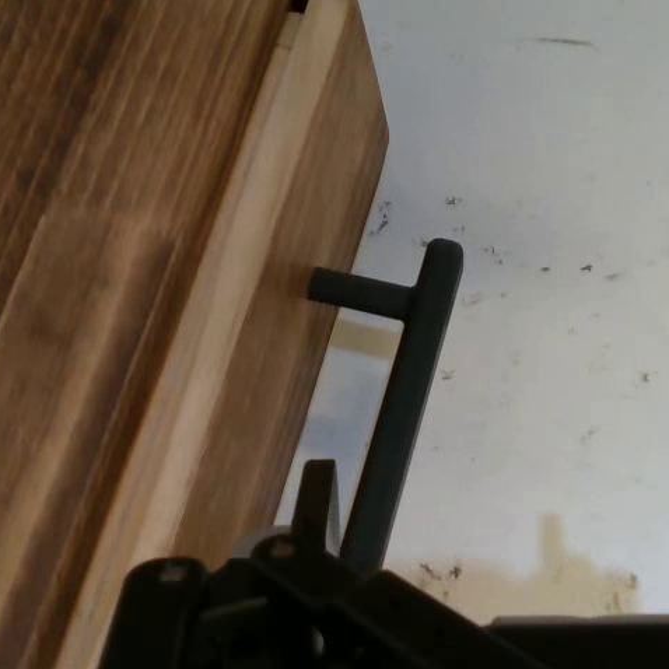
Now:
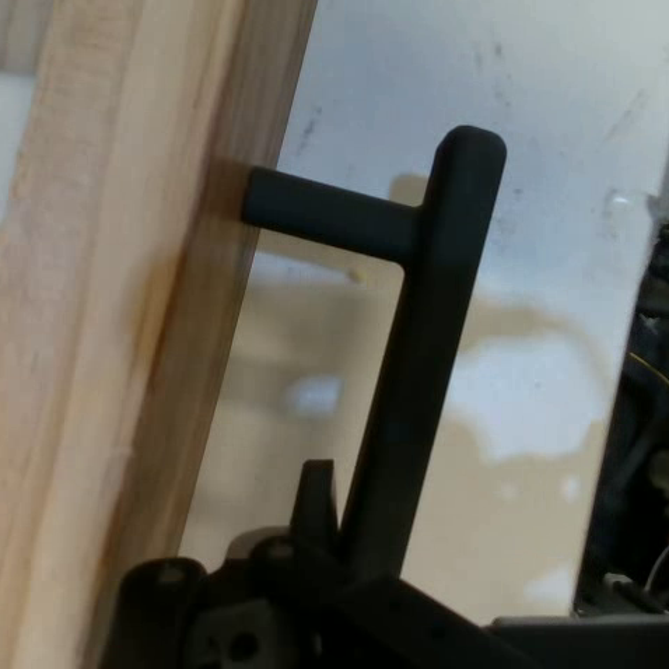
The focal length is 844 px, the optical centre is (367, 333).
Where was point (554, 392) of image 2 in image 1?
out of view
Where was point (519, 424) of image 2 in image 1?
out of view
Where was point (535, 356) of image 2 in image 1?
out of view
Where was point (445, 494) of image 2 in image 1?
out of view
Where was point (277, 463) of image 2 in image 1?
out of view
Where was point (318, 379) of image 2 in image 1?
out of view
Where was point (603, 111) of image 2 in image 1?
out of view
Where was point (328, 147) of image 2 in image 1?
out of view
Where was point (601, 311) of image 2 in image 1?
out of view
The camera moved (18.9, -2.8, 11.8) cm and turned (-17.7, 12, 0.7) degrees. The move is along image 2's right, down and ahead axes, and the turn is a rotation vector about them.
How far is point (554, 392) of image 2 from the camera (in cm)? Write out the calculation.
Same point in image 1: out of view, so can't triangulate
Depth ≈ 26.1 cm
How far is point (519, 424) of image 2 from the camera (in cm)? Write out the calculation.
Same point in image 1: out of view, so can't triangulate
Depth ≈ 26.1 cm
